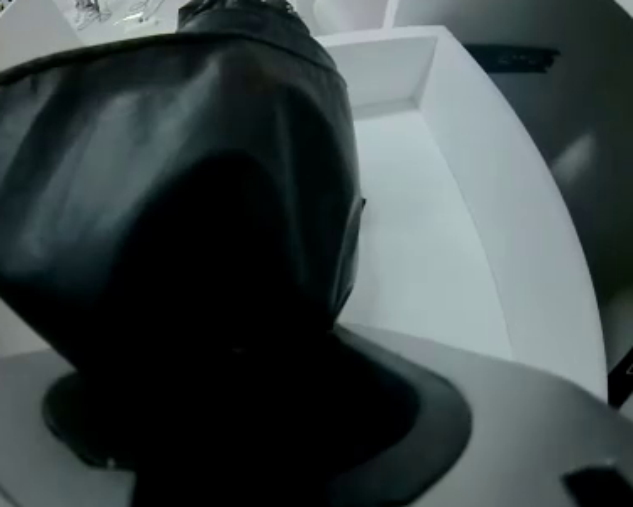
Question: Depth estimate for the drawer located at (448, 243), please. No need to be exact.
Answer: Roughly 20cm from the viewpoint.

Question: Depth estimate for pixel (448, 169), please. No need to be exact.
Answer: Roughly 21cm from the viewpoint.

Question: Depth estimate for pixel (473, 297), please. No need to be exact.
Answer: Roughly 19cm from the viewpoint.

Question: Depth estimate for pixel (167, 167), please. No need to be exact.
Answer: Roughly 5cm from the viewpoint.

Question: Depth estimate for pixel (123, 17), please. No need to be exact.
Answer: Roughly 99cm from the viewpoint.

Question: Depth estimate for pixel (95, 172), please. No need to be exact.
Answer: Roughly 5cm from the viewpoint.

